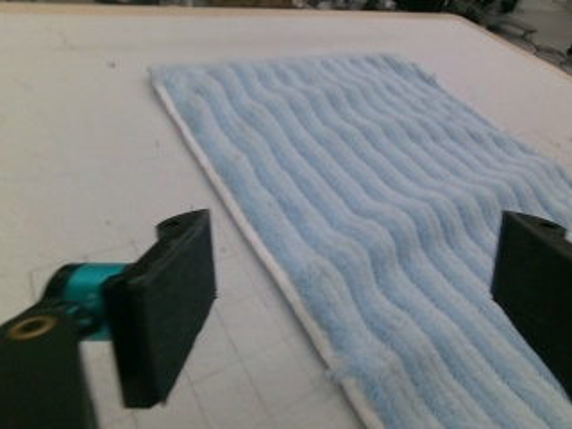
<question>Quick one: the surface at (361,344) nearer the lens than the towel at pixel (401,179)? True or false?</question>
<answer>true</answer>
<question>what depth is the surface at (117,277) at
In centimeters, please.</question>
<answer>7.0 cm</answer>
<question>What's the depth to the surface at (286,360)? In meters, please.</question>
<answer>0.152 m</answer>
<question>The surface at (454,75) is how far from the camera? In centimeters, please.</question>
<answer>40.3 cm</answer>
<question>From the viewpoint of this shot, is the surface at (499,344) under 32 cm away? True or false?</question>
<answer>true</answer>
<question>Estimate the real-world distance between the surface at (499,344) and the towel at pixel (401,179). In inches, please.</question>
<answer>4.6 in</answer>
